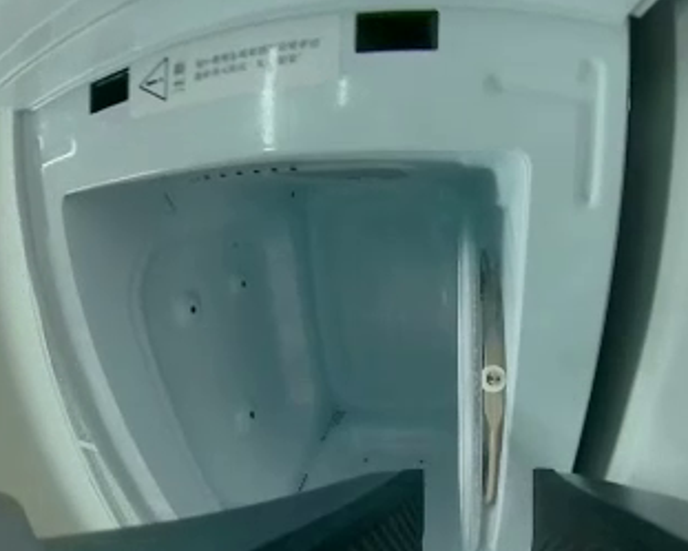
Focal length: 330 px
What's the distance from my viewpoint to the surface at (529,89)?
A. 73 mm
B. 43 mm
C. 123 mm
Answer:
A
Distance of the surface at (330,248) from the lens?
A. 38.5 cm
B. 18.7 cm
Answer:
A
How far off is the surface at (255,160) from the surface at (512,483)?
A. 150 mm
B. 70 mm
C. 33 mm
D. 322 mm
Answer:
A
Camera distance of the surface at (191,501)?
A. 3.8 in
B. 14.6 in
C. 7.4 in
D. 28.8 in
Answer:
C
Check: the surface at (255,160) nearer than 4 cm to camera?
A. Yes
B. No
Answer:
B
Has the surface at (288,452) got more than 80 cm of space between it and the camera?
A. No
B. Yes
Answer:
A
